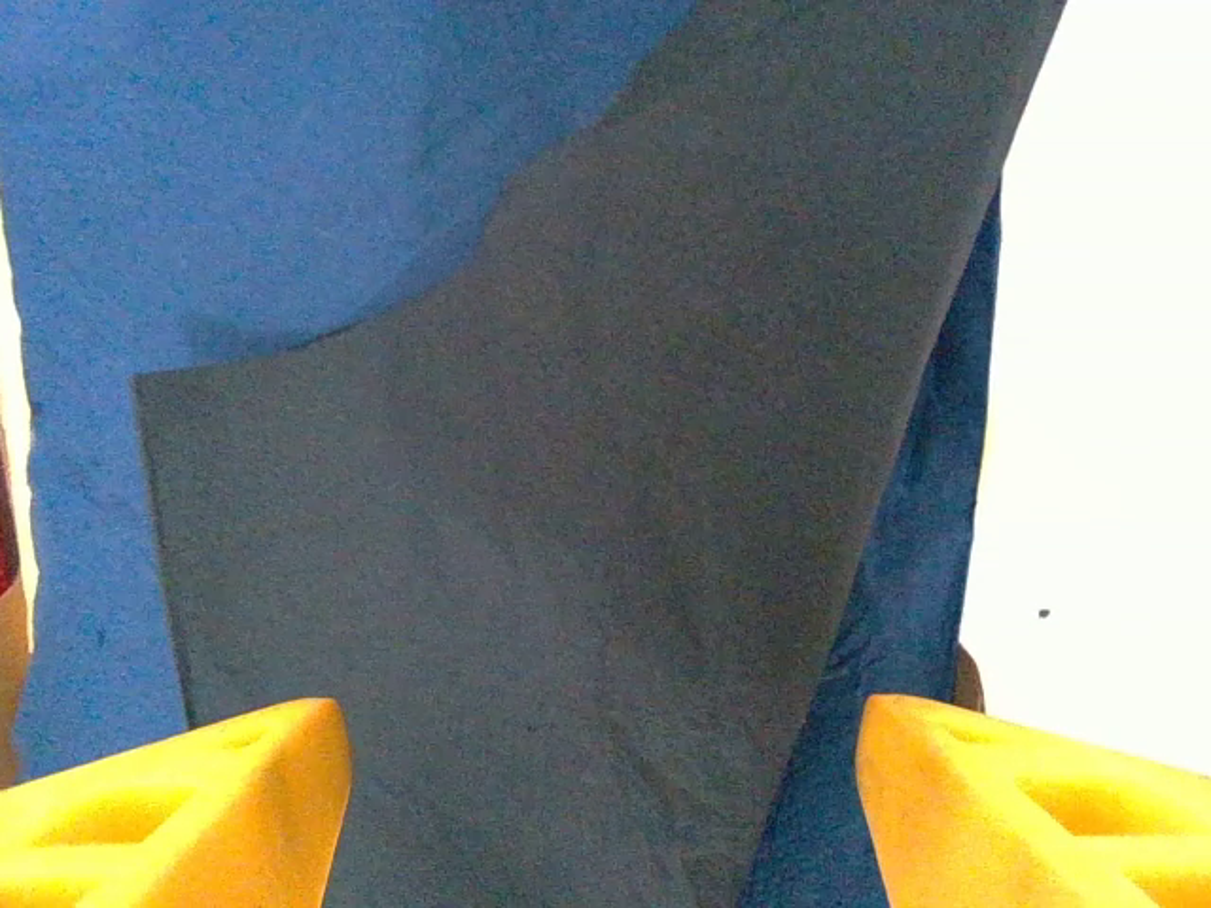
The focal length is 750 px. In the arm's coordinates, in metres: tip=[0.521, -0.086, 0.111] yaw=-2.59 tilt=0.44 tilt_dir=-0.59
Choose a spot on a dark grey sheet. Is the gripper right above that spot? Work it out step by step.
Dark grey sheet: at (568, 530)
Where the gripper would land: (642, 638)
Gap right in the picture ~ -0.014 m
Gap up in the picture ~ 0.019 m
Picture right, in the arm's axes = (cos(yaw), sin(yaw)) = (cos(-2.59), sin(-2.59)) = (-0.852, -0.524)
Picture up, in the arm's axes = (-sin(yaw), cos(yaw)) = (0.524, -0.852)
Move = gap right * picture right + gap up * picture up = -0.014 * (-0.852, -0.524) + 0.019 * (0.524, -0.852) = (0.022, -0.009) m
Target = tip + move = (0.521, -0.086) + (0.022, -0.009) = (0.543, -0.095) m
Distance to move = sqrt(0.022**2 + (-0.009)**2) = 0.024 m
Lined up (within 0.02 m)? 0.024 >= 0.02, so no
